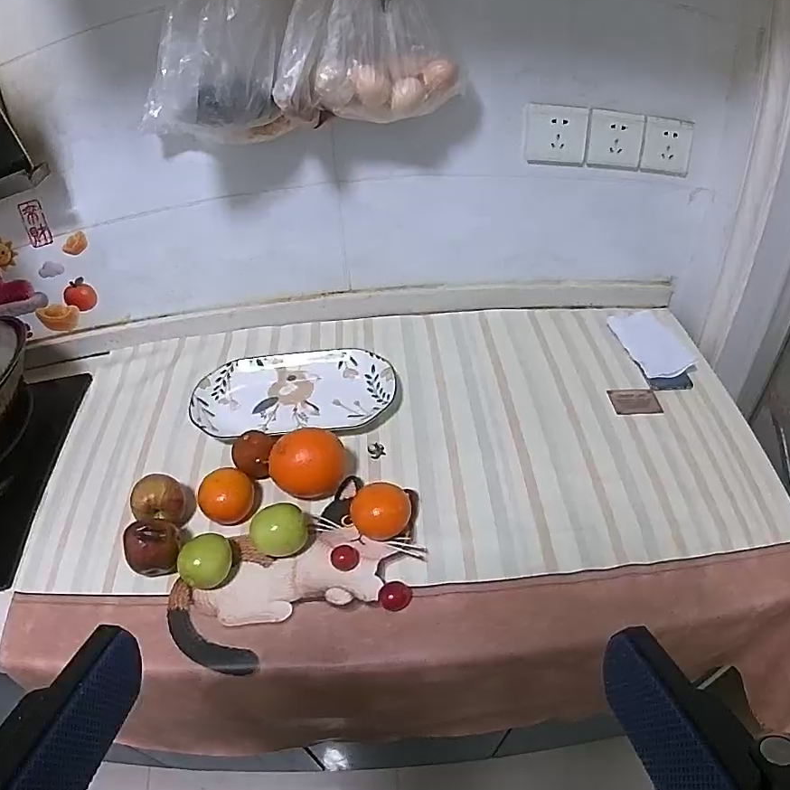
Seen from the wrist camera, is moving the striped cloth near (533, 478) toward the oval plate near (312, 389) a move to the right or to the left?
left
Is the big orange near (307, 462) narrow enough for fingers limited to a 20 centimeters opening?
yes
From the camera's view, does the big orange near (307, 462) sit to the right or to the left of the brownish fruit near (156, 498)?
right
